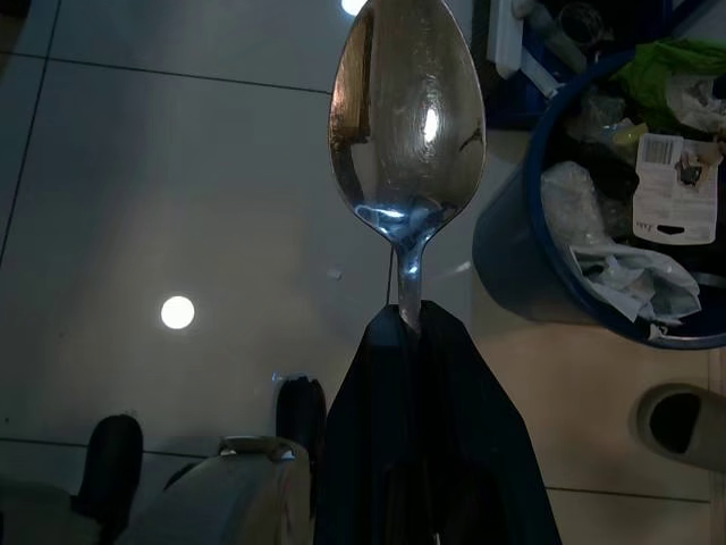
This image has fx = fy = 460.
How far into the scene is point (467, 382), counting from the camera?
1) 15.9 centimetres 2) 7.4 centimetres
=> 2
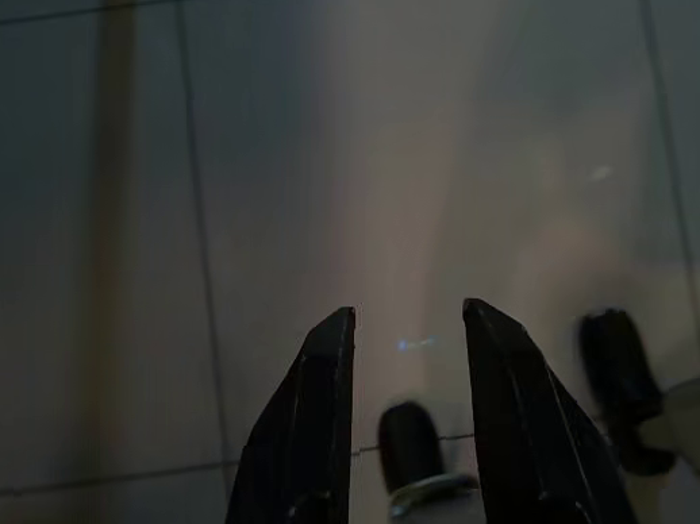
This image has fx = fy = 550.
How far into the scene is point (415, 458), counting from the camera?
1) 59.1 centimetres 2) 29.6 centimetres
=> 1
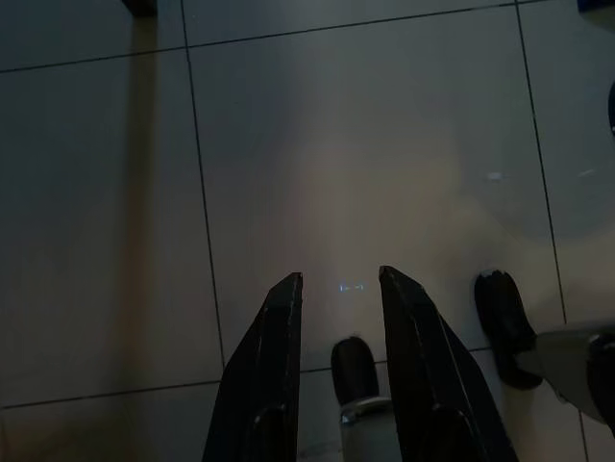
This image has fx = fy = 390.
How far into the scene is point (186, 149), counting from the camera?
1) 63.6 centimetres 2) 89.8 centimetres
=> 1
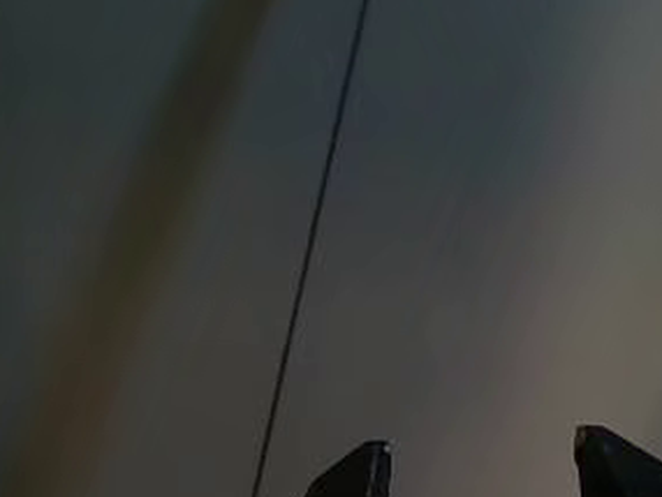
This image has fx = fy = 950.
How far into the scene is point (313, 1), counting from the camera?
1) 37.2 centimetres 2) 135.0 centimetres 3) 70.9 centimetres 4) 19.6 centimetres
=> 3
